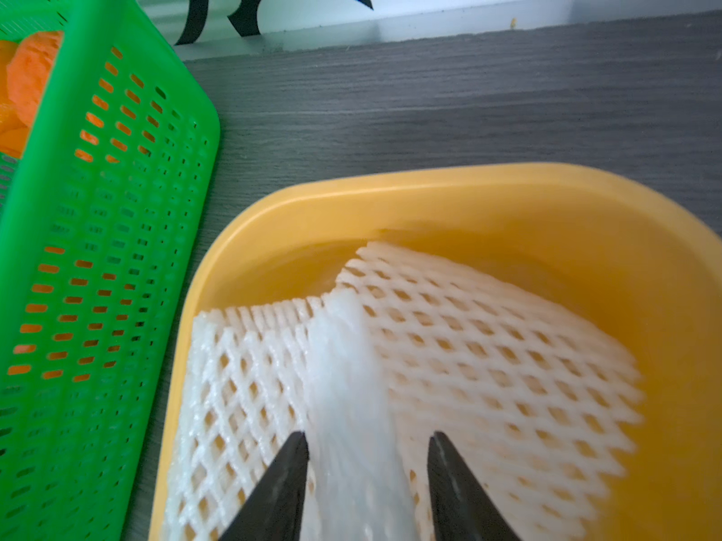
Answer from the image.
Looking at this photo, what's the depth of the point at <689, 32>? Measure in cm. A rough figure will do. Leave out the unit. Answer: 13
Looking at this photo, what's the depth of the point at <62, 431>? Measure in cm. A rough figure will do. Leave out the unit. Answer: 13
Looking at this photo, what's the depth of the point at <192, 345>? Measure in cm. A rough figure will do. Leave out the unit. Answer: 11
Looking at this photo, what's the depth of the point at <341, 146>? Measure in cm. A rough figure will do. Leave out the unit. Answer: 18
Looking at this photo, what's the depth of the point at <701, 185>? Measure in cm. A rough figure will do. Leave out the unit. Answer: 12
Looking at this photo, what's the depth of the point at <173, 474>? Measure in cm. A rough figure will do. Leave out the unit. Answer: 10
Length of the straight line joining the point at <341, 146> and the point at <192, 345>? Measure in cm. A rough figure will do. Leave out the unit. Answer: 13
